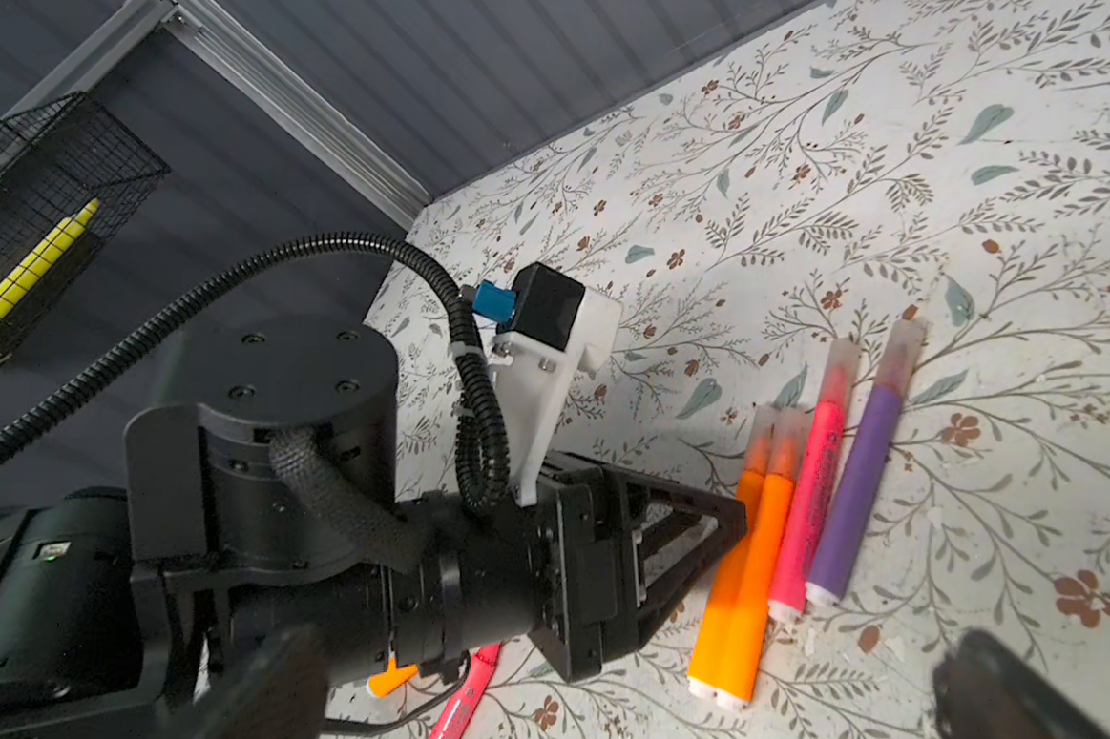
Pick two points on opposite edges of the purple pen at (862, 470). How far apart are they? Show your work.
Real size ≈ 13.6 cm
Edges: (819, 606), (910, 321)
Size in pixels = √((910 - 819)² + (606 - 321)²) = 299 px
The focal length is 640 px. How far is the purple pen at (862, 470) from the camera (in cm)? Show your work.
Distance from the camera = focal length · real size / size in pixels = 640 · 13.6 / 299 = 29.1 cm
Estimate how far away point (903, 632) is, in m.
0.257
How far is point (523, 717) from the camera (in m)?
0.347
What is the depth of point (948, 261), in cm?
33.7
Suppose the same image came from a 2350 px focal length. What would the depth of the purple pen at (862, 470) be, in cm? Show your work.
Distance from the camera = focal length · real size / size in pixels = 2350 · 13.6 / 299 = 106.9 cm
